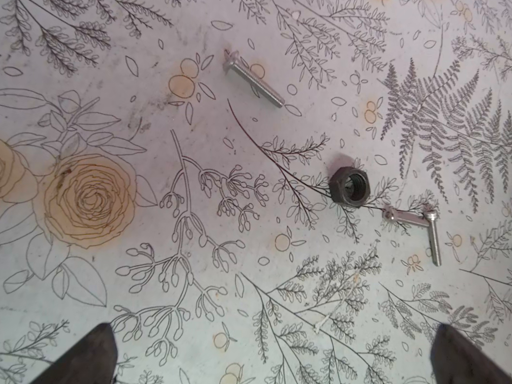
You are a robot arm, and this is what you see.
### To bring the silver screw at x=232, y=59 to the black nut at x=348, y=185, should the robot move it toward the left or the right side of the image?
right

### The silver screw at x=232, y=59 stays where it is. Does the black nut at x=348, y=185 need to move up or down in the image to get there?
up

### Is advancing the gripper 8 centimetres too little to take its fingertips up to the silver screw at x=232, y=59? True or false?
True

